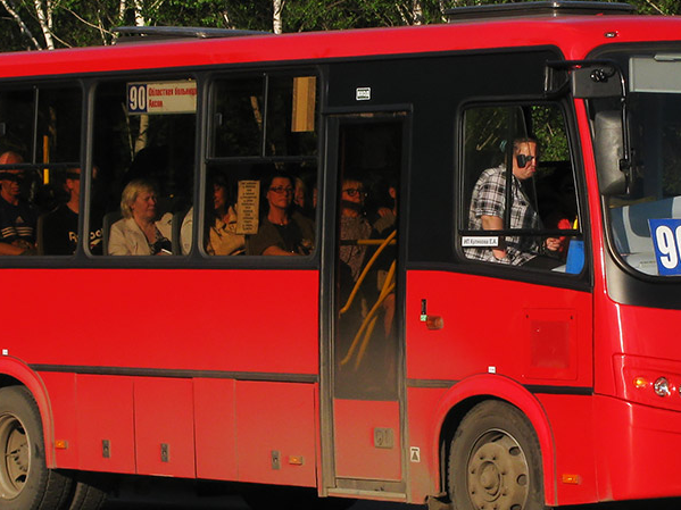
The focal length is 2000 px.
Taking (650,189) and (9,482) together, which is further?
(9,482)

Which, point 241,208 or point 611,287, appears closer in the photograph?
point 611,287

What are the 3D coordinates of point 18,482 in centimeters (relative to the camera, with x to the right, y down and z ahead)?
(-221, 156, 1377)

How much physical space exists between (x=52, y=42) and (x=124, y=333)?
29661 mm

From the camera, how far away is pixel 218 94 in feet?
40.9

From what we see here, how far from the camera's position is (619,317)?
390 inches

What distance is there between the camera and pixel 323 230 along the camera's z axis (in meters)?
11.7

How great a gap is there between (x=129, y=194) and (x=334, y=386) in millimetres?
2247

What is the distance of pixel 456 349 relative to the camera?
35.6 feet

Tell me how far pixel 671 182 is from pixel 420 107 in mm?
1707

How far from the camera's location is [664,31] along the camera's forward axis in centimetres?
1044

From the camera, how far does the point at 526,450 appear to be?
10450 mm

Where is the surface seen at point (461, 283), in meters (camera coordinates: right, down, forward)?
(0.66, 0.15, 10.85)

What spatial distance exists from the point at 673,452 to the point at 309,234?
2.89 metres

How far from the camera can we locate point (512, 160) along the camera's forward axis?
424 inches

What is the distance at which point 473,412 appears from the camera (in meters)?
10.8

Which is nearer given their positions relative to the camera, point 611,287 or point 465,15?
point 611,287

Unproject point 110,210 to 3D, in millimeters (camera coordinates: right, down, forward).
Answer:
(-1504, -291, 13107)

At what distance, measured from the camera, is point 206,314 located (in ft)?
40.4

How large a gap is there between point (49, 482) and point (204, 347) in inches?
72.8

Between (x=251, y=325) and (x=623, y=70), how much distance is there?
2.98 meters
